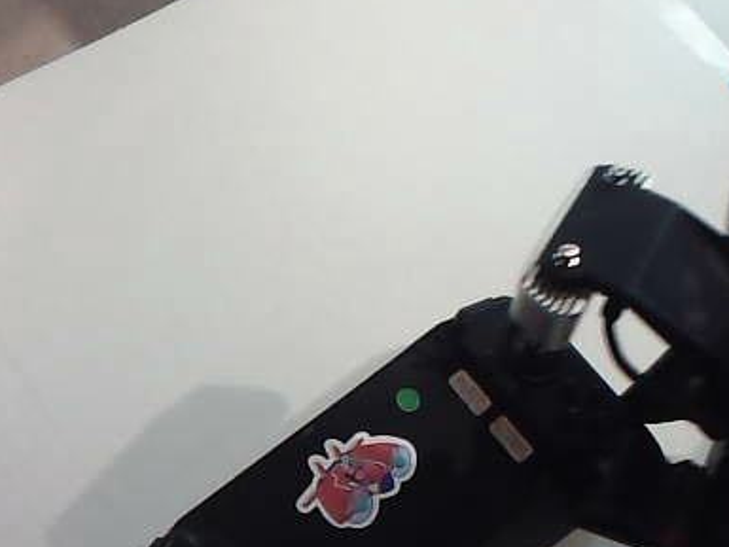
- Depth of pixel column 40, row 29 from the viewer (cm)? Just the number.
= 134.5
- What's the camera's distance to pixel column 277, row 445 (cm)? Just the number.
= 33.3
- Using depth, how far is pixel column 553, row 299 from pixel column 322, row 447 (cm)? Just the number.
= 11.3
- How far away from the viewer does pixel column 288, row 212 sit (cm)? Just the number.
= 40.9
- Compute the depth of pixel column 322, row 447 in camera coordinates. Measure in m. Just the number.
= 0.334
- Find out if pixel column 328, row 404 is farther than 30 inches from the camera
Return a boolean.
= false
